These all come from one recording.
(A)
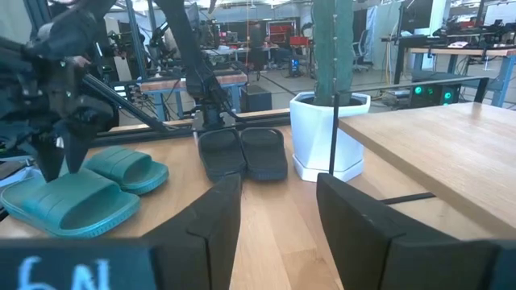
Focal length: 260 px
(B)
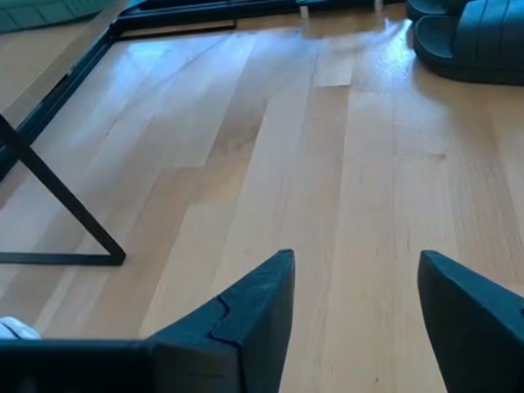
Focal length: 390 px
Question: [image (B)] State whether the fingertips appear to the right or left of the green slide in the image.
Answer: left

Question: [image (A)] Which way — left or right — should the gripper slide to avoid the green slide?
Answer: right

